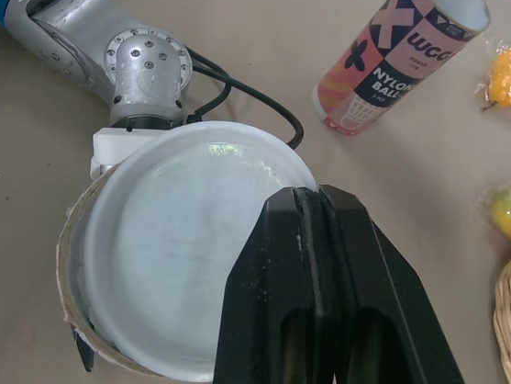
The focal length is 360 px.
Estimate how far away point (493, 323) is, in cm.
33.1
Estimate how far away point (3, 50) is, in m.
0.27
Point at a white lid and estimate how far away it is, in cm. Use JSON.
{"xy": [175, 214], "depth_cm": 10.6}
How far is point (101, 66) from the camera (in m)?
0.23
